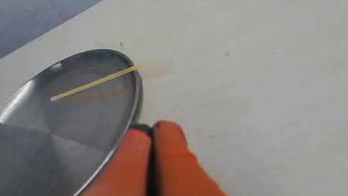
Please state the horizontal and vertical adjustment that aligns the gripper's axis with the plate located at (40, 165).
1: 12.4 centimetres to the left and 19.7 centimetres down
2: 12.4 centimetres to the right and 19.7 centimetres down
3: 12.4 centimetres to the left and 19.7 centimetres up
4: 12.4 centimetres to the right and 19.7 centimetres up
Answer: 1
Does the TCP fall short of the stick located at (99, 82) after 50 centimetres along its heading?
1: No
2: Yes
Answer: 1
Work out how far left or right the stick located at (99, 82) is from the claw.
1: 6.6 centimetres to the left
2: 6.6 centimetres to the right
Answer: 1
